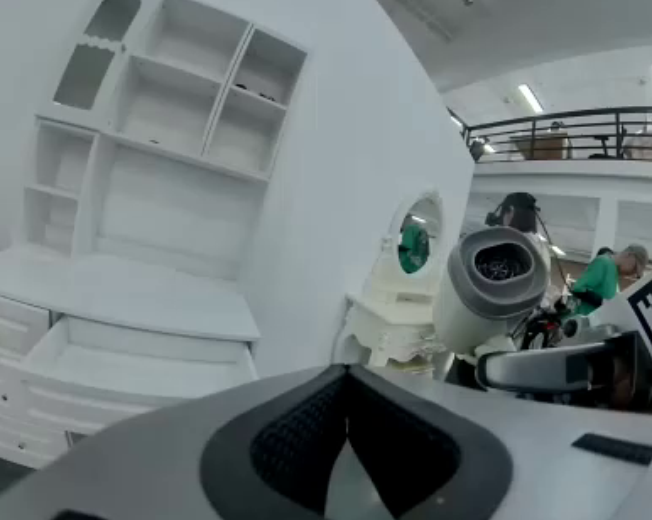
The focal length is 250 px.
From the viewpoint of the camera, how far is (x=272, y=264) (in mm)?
1398

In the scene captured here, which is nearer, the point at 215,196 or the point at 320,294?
the point at 215,196

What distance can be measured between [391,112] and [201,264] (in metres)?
1.50

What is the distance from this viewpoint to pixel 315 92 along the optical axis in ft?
4.15

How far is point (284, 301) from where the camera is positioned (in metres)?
1.48

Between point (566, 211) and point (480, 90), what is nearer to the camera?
point (566, 211)

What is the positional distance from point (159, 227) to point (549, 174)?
4.74m

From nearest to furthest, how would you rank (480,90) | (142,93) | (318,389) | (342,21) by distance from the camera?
1. (318,389)
2. (142,93)
3. (342,21)
4. (480,90)

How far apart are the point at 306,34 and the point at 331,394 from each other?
5.572 feet

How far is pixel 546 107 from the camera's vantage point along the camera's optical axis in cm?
350.1

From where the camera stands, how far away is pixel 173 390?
2.005 ft

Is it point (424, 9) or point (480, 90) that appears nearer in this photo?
point (424, 9)

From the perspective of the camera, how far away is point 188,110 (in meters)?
1.03

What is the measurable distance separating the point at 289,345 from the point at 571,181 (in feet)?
13.82

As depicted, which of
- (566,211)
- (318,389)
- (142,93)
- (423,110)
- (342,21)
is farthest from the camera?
(566,211)

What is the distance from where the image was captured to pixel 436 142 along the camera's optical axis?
1787 mm

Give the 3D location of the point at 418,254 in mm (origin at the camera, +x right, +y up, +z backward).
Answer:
(734, 42, -1959)

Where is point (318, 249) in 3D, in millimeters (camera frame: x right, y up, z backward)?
(-46, 64, -1510)

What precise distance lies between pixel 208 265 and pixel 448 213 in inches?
73.19

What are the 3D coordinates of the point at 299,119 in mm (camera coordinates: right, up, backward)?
(-151, 767, -1270)

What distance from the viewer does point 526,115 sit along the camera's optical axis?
3.88 metres

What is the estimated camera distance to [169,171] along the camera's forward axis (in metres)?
1.07

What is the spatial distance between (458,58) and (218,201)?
5742mm
